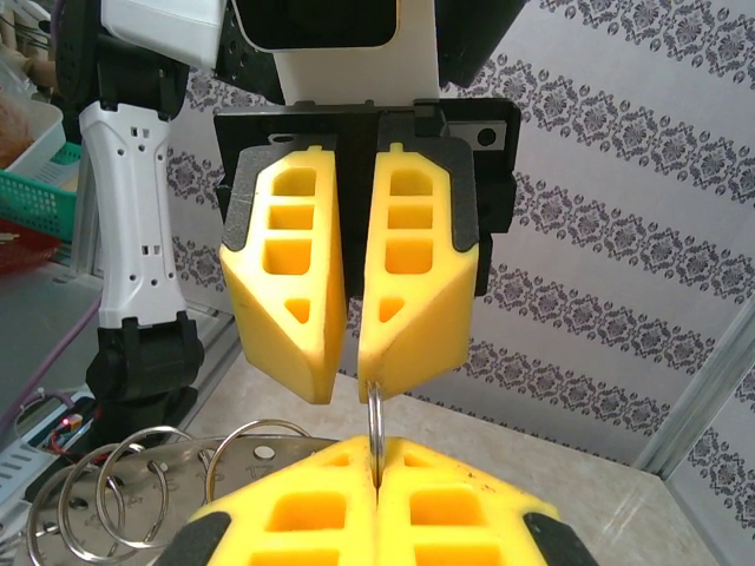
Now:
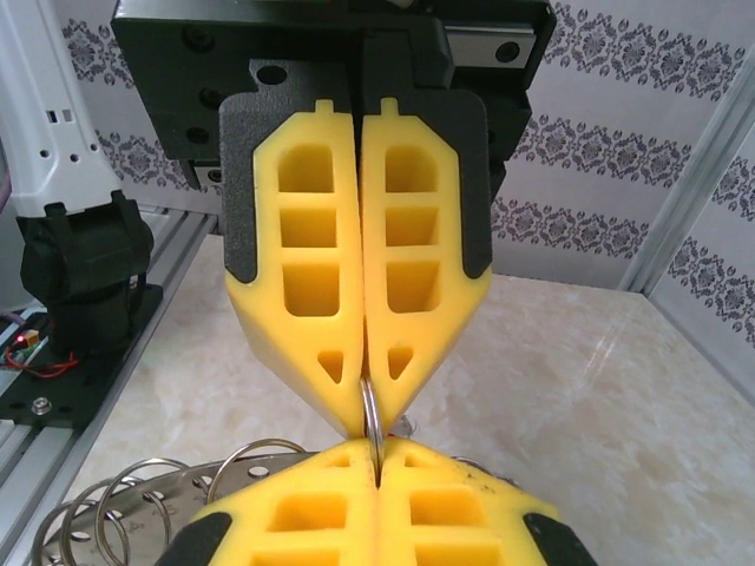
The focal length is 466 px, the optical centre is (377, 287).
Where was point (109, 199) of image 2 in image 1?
[174, 318]
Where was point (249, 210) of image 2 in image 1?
moved
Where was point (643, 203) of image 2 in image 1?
[665, 384]
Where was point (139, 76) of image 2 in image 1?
moved
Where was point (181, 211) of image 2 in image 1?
[229, 315]
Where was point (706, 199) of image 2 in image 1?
[728, 393]
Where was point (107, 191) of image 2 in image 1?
[174, 311]
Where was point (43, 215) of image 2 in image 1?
[119, 326]
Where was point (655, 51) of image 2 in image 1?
[681, 252]
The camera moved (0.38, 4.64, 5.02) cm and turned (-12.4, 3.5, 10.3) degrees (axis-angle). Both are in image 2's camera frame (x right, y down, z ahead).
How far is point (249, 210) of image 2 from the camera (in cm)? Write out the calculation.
In image 1: it moved, so can't triangulate
Depth by eye ≈ 8.8 cm
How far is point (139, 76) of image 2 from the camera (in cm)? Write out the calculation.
In image 1: it moved, so can't triangulate
Depth by eye ≈ 10.4 cm
